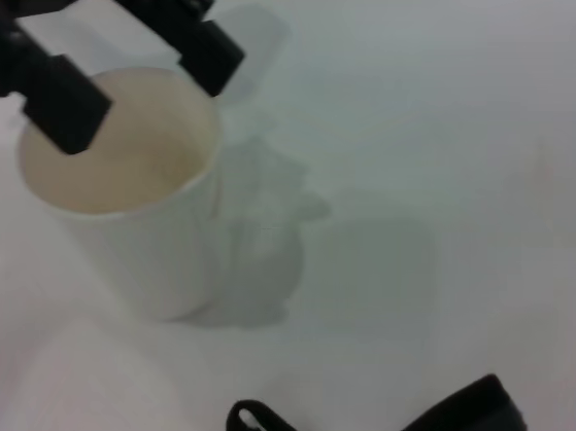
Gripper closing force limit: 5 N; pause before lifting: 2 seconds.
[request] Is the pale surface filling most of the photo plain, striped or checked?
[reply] Plain
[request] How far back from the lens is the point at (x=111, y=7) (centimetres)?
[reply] 43.0 centimetres
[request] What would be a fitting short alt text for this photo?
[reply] Black gripper above a white cup
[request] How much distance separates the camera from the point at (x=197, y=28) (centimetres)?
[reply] 20.4 centimetres
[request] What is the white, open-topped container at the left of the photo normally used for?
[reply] Holding drinks
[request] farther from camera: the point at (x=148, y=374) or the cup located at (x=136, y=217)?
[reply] the point at (x=148, y=374)
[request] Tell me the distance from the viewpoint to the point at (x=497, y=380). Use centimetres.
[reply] 23.7 centimetres
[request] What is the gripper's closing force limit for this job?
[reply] The gripper's closing force limit is 5 N.
